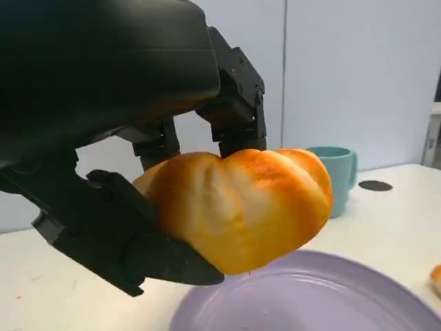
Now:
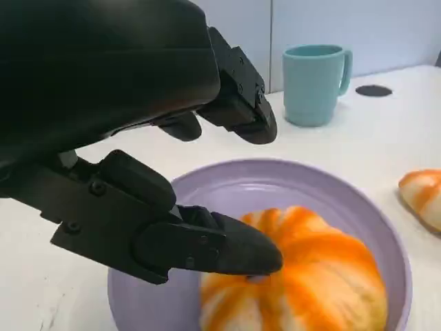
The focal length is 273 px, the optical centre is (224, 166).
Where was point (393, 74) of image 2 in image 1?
[389, 171]
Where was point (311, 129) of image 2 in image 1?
[329, 221]
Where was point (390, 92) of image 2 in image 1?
[390, 187]
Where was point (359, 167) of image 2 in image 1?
[385, 259]
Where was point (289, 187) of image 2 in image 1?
[327, 278]
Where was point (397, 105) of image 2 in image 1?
[399, 200]
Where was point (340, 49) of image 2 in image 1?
[349, 152]
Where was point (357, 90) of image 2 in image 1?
[360, 184]
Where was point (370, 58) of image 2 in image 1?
[367, 157]
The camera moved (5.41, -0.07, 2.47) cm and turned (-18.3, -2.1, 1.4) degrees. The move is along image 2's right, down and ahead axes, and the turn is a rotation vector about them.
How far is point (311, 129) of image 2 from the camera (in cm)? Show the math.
In image 1: (329, 221)
Lens distortion: small
Without the rotation = (329, 221) rotated by (18.3, 2.1, -1.4) degrees = (340, 130)
Disparity in x = 340 - 311 = 29 px
Pixels from centre = 340 - 224 = 116 px
Depth = (focal length × move right - pixels from centre × move ahead) / disparity = (273 × 5.41 - 116 × 2.47) / 29 = (1476.93 - 286.52) / 29 = 1190.41 / 29 = 41.0 cm
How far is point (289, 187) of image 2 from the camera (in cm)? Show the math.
In image 1: (327, 278)
Lens distortion: small
Without the rotation = (327, 278) rotated by (18.3, 2.1, -1.4) degrees = (332, 184)
Disparity in x = 332 - 289 = 43 px
Pixels from centre = 332 - 224 = 108 px
Depth = (focal length × move right - pixels from centre × move ahead) / disparity = (273 × 5.41 - 108 × 2.47) / 43 = (1476.93 - 266.76) / 43 = 1210.17 / 43 = 28.1 cm
